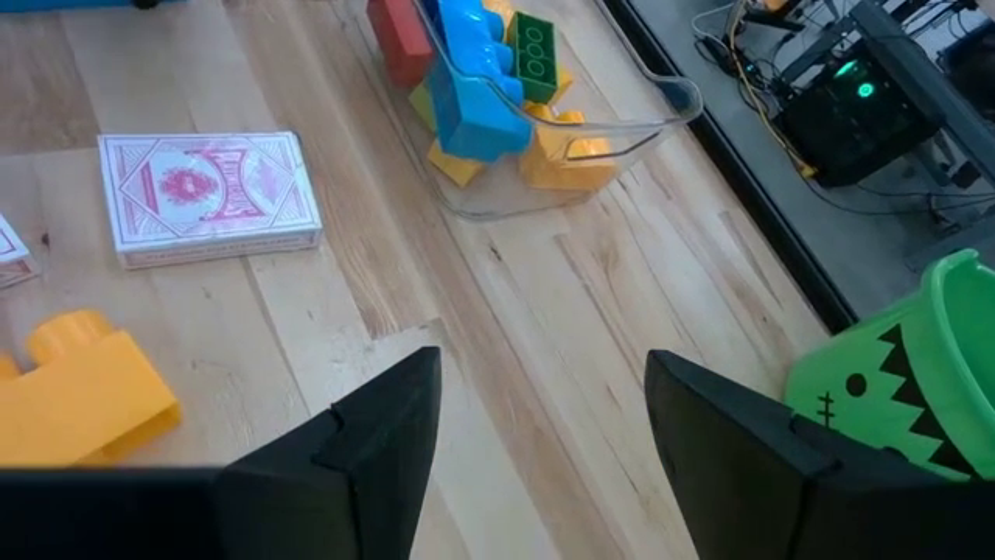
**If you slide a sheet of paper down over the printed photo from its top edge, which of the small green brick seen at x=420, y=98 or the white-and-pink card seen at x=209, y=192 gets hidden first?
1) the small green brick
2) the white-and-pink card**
1) the small green brick

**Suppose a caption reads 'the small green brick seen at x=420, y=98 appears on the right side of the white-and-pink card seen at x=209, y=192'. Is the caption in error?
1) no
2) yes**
1) no

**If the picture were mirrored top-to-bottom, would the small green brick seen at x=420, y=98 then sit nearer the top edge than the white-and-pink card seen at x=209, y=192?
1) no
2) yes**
1) no

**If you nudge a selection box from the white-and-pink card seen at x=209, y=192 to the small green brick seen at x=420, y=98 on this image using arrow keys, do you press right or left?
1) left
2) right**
2) right

